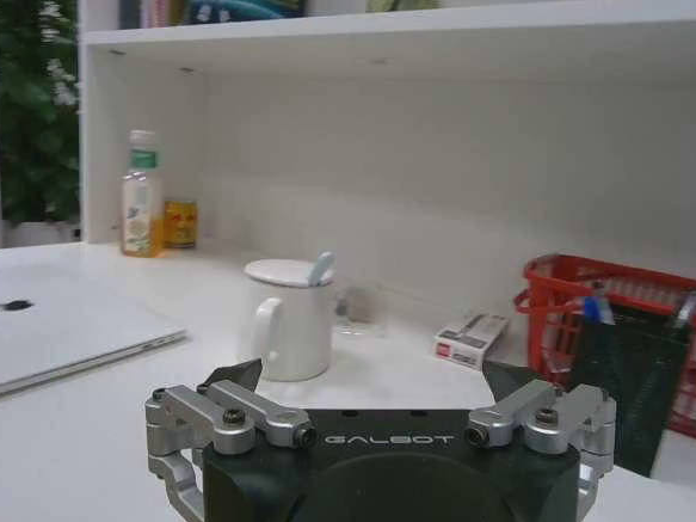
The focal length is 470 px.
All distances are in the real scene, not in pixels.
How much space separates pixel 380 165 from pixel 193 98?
43.3cm

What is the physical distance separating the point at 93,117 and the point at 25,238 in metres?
1.869

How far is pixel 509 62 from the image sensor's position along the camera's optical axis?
19.78 inches

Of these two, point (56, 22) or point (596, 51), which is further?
point (56, 22)

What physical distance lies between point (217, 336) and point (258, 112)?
0.510m

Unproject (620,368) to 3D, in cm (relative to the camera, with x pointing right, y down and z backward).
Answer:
(20.4, 8.1, -34.6)

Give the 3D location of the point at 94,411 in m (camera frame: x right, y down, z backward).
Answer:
(-0.189, 0.113, -0.348)

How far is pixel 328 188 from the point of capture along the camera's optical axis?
797mm

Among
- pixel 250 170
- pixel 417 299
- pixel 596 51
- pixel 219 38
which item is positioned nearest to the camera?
pixel 596 51

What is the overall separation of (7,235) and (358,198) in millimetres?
2171

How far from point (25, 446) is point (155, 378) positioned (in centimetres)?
11.2

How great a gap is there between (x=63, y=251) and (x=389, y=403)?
0.619 metres

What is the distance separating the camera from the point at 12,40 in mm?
2029

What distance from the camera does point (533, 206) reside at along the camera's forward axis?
0.612m

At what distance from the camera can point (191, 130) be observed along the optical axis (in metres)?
0.929

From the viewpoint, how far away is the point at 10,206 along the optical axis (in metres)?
2.156

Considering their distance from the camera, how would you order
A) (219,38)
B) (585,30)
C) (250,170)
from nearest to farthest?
(585,30) < (219,38) < (250,170)

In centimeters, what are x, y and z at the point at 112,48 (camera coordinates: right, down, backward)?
(-37.1, -33.5, -73.3)

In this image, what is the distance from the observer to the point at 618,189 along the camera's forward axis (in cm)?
55.4

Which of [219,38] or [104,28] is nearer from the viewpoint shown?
[219,38]

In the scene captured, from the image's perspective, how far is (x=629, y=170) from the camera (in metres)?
0.545

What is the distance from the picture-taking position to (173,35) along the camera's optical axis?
616 millimetres

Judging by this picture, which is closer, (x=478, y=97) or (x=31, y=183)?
(x=478, y=97)
